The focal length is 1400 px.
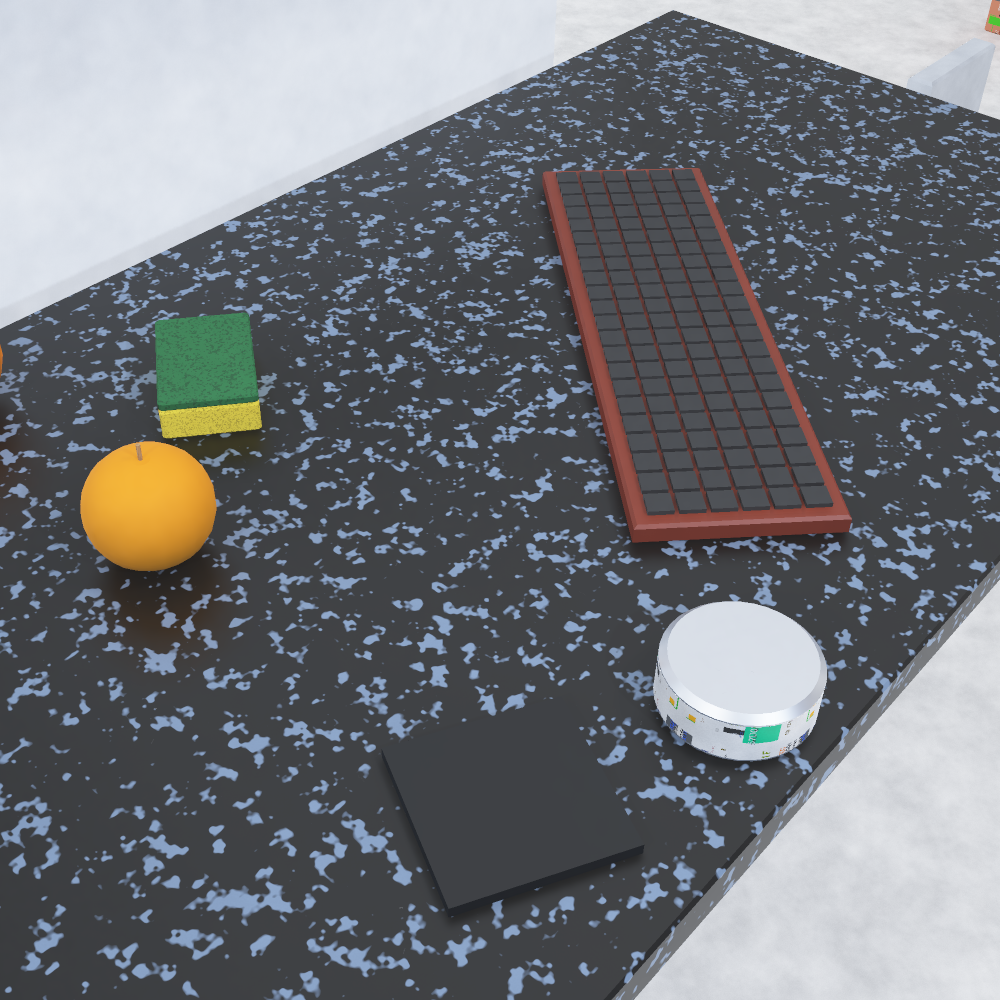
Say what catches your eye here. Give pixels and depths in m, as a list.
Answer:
- can (739, 680): 0.691 m

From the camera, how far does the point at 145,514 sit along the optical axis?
2.443 feet

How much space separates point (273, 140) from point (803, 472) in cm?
69.0

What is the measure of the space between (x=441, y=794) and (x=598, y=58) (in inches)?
34.73

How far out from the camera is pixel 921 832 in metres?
1.657

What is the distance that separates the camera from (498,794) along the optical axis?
67.0cm

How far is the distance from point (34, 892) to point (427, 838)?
7.03 inches

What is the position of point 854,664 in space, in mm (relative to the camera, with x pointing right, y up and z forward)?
(190, -88, 749)

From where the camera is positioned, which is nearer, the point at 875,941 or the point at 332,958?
the point at 332,958

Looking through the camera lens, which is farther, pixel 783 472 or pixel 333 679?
pixel 783 472

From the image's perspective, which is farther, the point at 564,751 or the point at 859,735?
the point at 859,735

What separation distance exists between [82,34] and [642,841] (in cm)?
79.7

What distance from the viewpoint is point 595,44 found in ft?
11.082

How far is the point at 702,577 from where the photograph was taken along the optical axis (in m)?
0.797

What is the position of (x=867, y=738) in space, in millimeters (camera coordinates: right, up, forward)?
(464, -301, 1763)

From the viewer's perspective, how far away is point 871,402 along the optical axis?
0.928 meters

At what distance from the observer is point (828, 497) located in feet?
2.714

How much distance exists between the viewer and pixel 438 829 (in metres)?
0.654
